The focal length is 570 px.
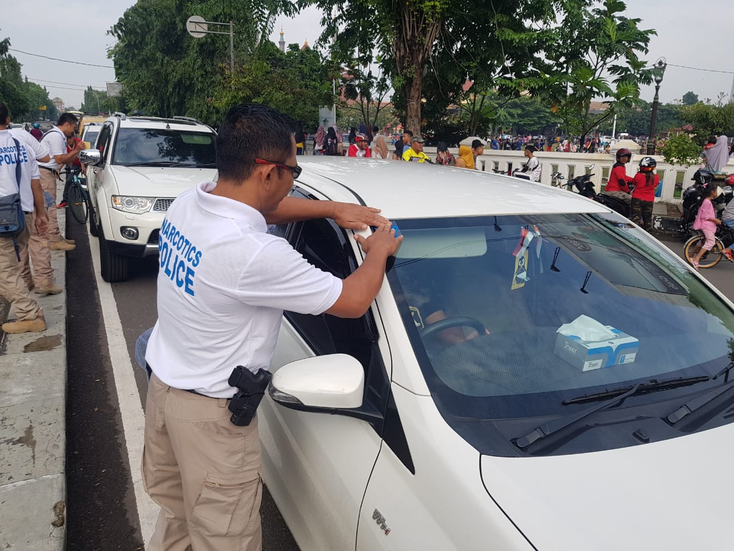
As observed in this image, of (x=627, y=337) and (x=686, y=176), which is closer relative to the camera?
(x=627, y=337)

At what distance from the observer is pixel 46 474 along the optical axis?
9.34ft

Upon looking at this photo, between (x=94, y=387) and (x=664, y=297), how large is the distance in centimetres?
370

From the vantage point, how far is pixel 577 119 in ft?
51.9

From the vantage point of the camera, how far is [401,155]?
12.6 meters

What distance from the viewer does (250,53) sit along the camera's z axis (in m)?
17.5

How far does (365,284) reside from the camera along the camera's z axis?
5.47 ft

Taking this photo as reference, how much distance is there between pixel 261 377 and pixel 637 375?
1175 mm

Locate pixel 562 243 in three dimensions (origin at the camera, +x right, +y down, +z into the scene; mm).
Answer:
(787, -130, 2291)

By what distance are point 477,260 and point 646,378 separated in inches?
26.6

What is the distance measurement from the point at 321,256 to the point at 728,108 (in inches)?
839

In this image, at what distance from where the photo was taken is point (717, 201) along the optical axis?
353 inches

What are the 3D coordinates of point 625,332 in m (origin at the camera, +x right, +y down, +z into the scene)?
(0.90, 0.20, 2.00)

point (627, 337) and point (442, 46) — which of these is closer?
point (627, 337)

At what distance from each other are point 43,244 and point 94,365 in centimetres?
187

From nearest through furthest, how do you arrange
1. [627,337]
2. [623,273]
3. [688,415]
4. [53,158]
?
1. [688,415]
2. [627,337]
3. [623,273]
4. [53,158]

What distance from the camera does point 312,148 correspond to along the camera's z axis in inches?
957

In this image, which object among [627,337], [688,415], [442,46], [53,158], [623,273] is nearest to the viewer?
[688,415]

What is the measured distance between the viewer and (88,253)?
26.4 feet

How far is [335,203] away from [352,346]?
56 centimetres

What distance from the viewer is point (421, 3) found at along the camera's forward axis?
39.2ft

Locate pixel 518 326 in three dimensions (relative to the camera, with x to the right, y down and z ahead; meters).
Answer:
(0.52, 0.17, 1.96)
